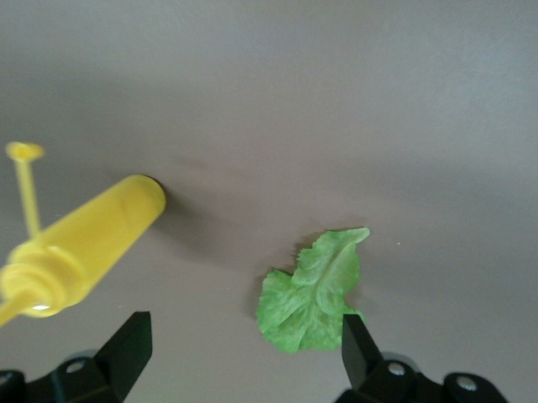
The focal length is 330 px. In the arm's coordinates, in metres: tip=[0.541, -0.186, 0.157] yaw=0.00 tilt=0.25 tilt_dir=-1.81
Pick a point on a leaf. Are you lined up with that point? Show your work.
Leaf: at (301, 306)
Where the gripper would land: (267, 206)
Gap right in the image: about 0.034 m
Gap up in the image: about -0.110 m
Image right, in the arm's axes = (cos(yaw), sin(yaw)) = (cos(0.00), sin(0.00)) = (1.000, 0.000)
Image up, in the arm's axes = (-sin(yaw), cos(yaw)) = (0.000, 1.000)
Move = gap right * image right + gap up * image up = 0.034 * (1.000, 0.000) + (-0.110) * (0.000, 1.000) = (0.034, -0.110) m
Goal = tip + move = (0.541, -0.186) + (0.034, -0.110) = (0.575, -0.296) m
Distance to move = sqrt(0.034^2 + (-0.110)^2) = 0.115 m
Lined up (within 0.02 m)? 0.115 >= 0.02, so no
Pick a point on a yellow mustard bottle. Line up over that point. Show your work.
Yellow mustard bottle: at (47, 274)
Where the gripper would land: (267, 206)
Gap right in the image: about -0.113 m
Gap up in the image: about 0.015 m (as if seen from straight overhead; perspective puts the point's pixel below the landing spot)
Image right, in the arm's axes = (cos(yaw), sin(yaw)) = (cos(0.00), sin(0.00)) = (1.000, 0.000)
Image up, in the arm's axes = (-sin(yaw), cos(yaw)) = (0.000, 1.000)
Move = gap right * image right + gap up * image up = -0.113 * (1.000, 0.000) + 0.015 * (0.000, 1.000) = (-0.113, 0.015) m
Goal = tip + move = (0.541, -0.186) + (-0.113, 0.015) = (0.428, -0.171) m
Distance to move = sqrt((-0.113)^2 + 0.015^2) = 0.114 m
Lined up already (within 0.02 m)? 0.114 >= 0.02, so no
